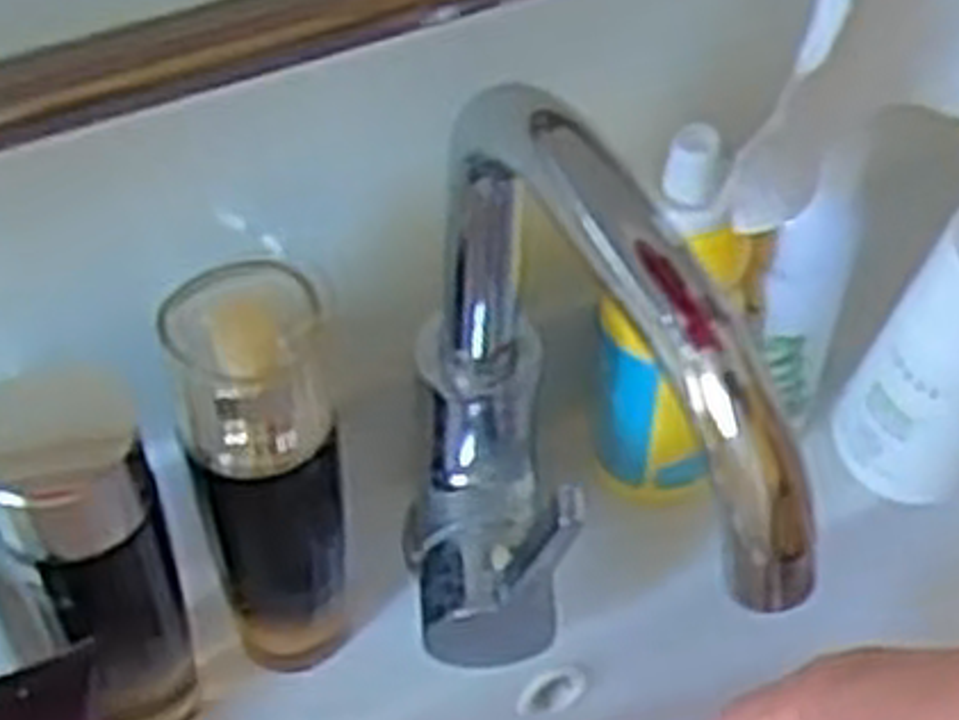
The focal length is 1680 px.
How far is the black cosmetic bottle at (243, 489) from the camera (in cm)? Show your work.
Endpoints: (227, 265), (311, 667)
Actual span ≈ 12.9 cm
Span in the image = √((311 - 227)² + (667 - 265)²) = 411 px
Distance from the camera = focal length × actual span / span in the image = 1680 × 12.9 / 411 = 52.7 cm
